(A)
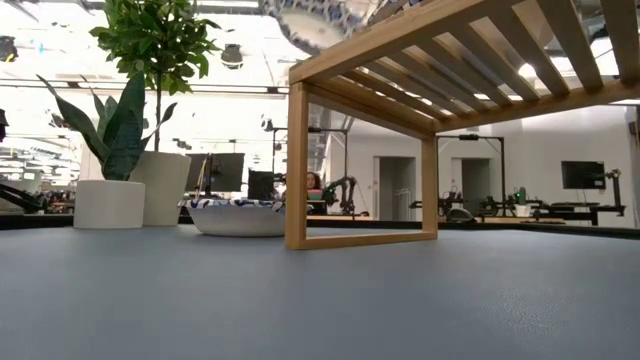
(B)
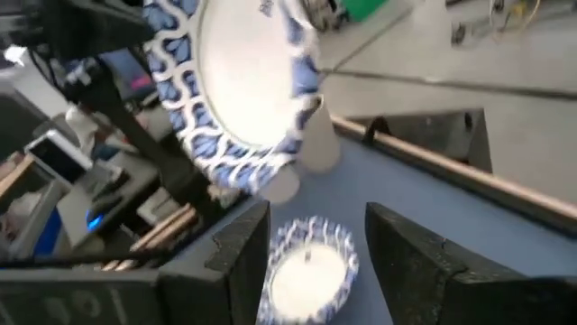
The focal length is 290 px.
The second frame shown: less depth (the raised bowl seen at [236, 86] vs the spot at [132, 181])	the raised bowl seen at [236, 86]
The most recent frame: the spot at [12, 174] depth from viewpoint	89.6 inches
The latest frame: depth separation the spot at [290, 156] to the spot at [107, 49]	2.6 inches
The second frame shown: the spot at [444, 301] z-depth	2.3 inches
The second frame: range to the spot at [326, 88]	130.8 inches
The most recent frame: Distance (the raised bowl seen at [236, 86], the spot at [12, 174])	116.4 inches
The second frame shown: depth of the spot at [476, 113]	36.3 inches
